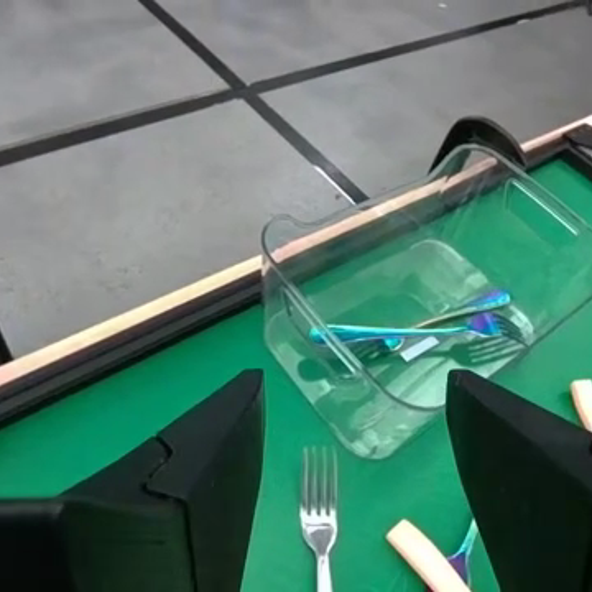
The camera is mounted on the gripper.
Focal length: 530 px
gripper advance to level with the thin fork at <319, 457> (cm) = 21.8
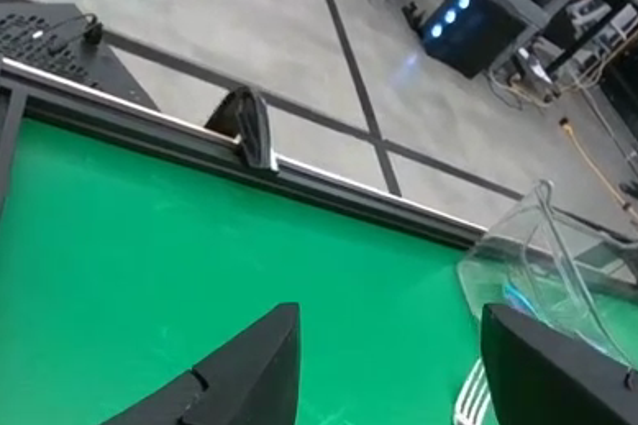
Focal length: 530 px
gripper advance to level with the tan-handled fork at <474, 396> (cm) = 23.0
